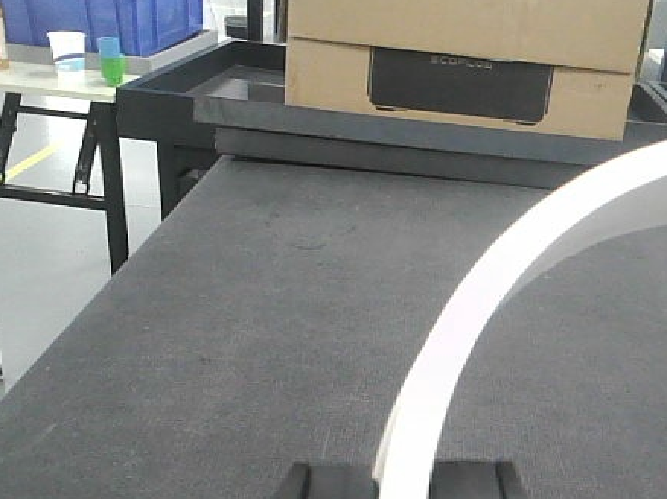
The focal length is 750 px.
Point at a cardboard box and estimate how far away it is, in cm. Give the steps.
Position in the image: (465, 11)
Edge pixels: (287, 53), (640, 53)
Size in pixels = 640 − 287 = 353 px
Actual size ≈ 45.7 cm
Depth = focal length × actual size ÷ size in pixels = 750 × 45.7 ÷ 353 = 97.1 cm
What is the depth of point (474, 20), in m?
0.978
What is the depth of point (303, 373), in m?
0.600
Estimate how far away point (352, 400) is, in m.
0.572
